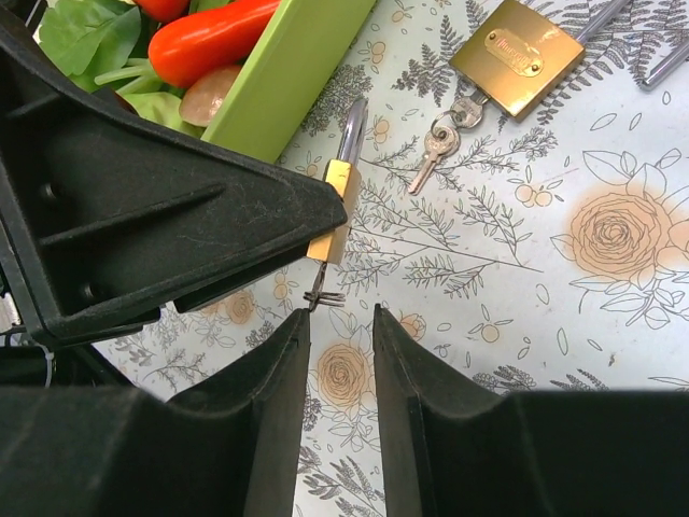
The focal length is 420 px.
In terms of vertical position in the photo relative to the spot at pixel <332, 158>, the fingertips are further down.
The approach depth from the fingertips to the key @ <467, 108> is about 14 cm.
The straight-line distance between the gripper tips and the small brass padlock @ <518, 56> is 17 cm.
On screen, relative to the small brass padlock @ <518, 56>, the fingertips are lower.
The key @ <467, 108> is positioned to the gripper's right.
